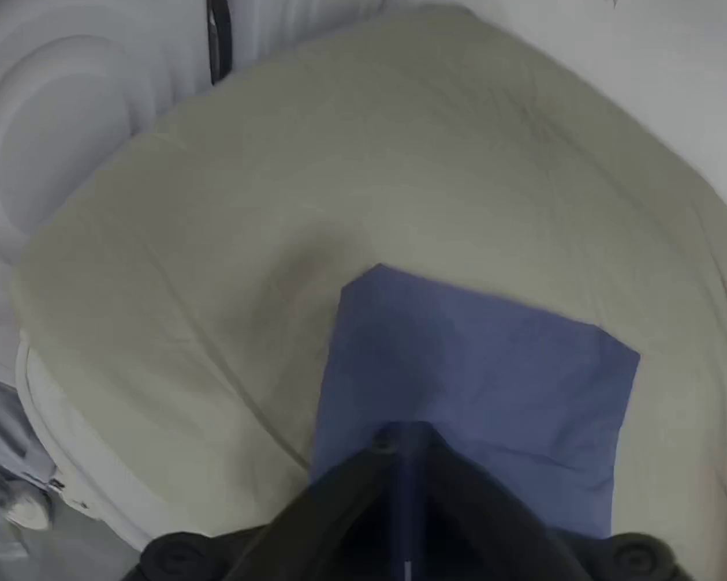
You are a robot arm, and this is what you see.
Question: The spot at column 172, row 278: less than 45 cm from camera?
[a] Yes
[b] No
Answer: a

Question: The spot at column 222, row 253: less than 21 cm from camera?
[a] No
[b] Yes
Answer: a

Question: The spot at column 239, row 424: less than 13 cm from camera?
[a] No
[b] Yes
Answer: a

